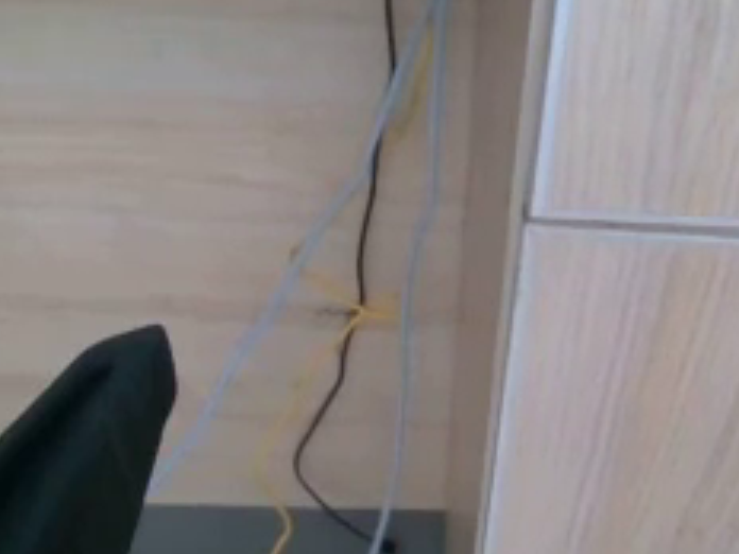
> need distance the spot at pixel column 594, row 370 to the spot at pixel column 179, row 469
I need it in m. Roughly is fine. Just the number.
0.85
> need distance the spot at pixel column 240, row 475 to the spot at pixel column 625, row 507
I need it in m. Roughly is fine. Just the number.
0.77
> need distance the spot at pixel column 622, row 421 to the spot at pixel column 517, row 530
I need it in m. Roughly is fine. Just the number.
0.08
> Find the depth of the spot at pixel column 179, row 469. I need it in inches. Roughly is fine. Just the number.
47
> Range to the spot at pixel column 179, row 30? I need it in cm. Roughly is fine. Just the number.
85
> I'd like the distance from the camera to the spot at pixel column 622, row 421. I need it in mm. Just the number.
419
